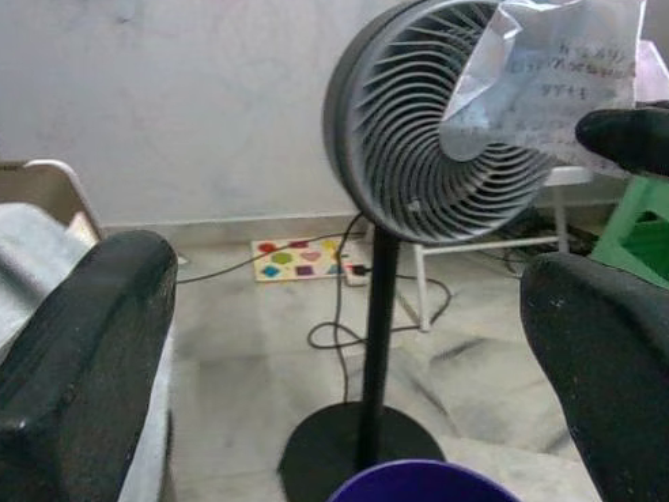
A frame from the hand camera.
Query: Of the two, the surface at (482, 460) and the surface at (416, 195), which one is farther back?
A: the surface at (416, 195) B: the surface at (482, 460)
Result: B
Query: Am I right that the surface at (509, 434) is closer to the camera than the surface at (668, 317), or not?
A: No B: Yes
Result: A
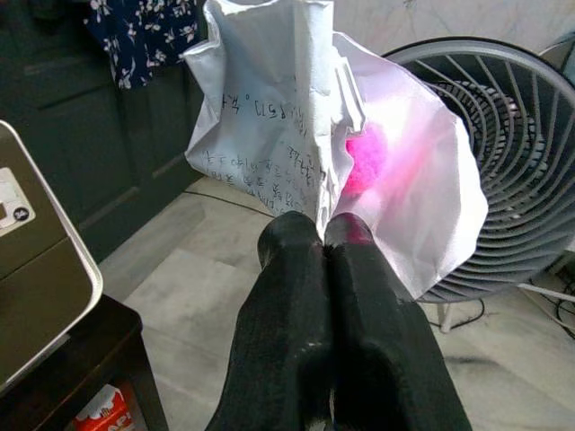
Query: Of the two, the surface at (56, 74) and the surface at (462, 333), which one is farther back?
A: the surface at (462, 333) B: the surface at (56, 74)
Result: A
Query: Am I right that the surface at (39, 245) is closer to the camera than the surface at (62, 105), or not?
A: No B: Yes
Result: B
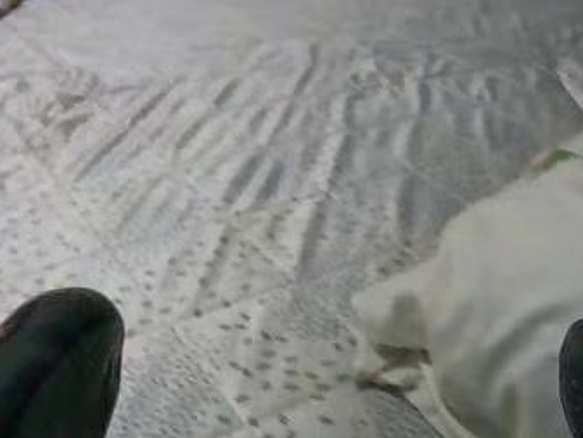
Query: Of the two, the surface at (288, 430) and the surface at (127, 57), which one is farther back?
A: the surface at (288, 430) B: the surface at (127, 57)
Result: B
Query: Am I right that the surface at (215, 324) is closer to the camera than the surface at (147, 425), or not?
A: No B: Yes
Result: A
